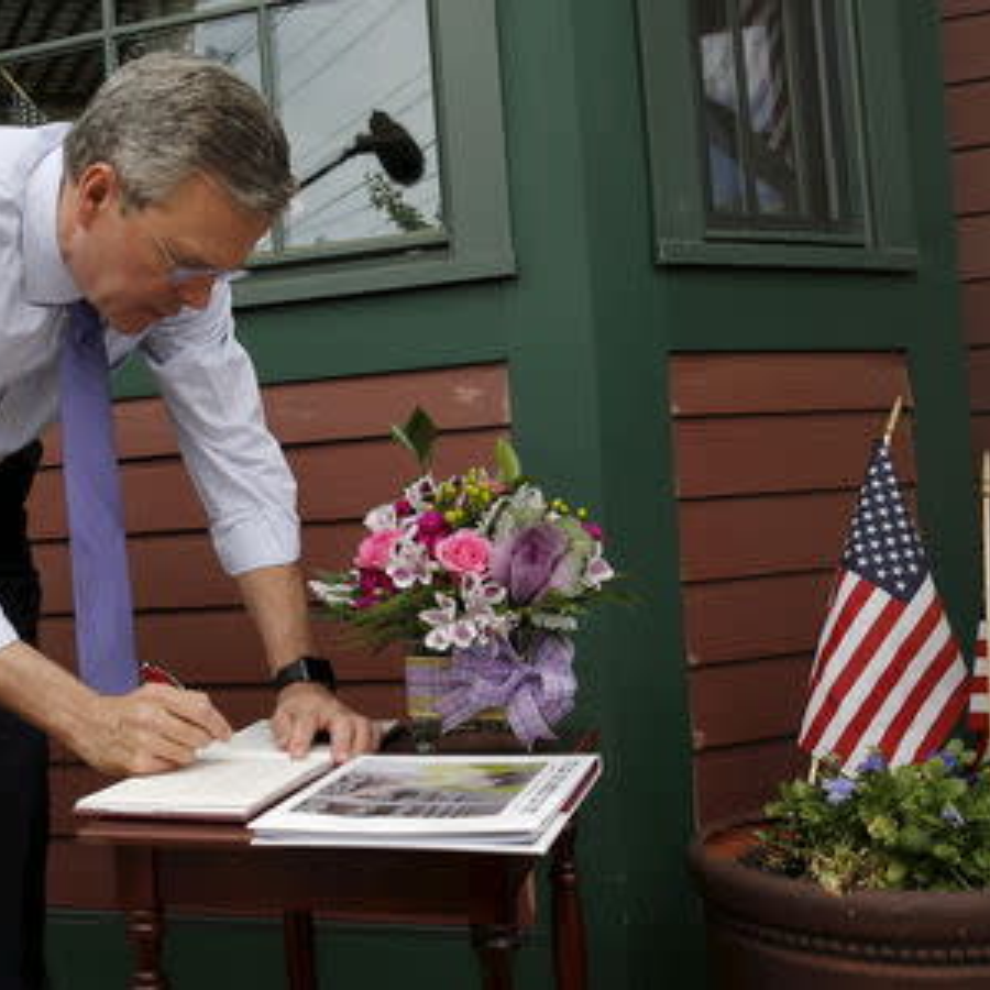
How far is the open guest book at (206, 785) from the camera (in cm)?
170.8
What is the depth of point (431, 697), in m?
2.045
